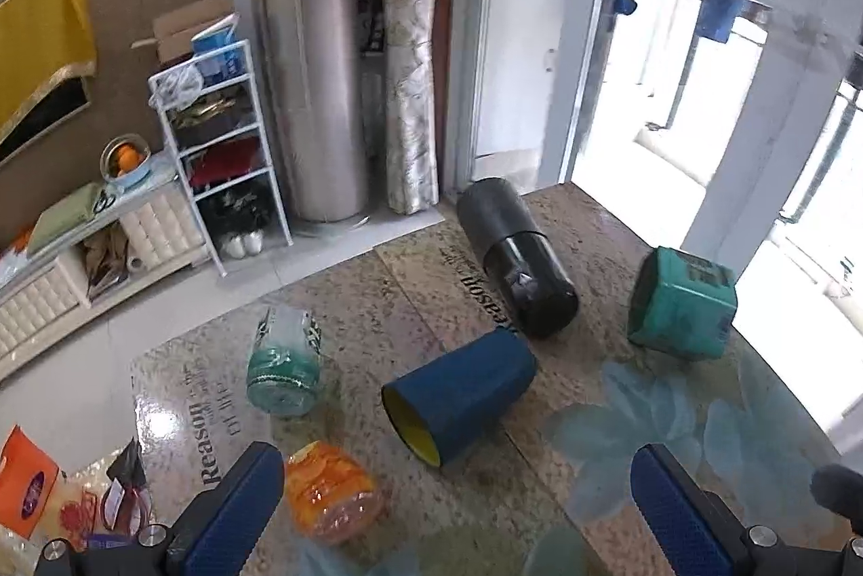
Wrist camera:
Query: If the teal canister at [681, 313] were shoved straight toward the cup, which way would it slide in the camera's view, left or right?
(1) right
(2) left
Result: 2
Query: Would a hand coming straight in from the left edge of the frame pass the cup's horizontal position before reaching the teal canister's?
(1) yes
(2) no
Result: 1
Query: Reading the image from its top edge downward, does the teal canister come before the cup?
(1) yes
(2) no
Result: 1
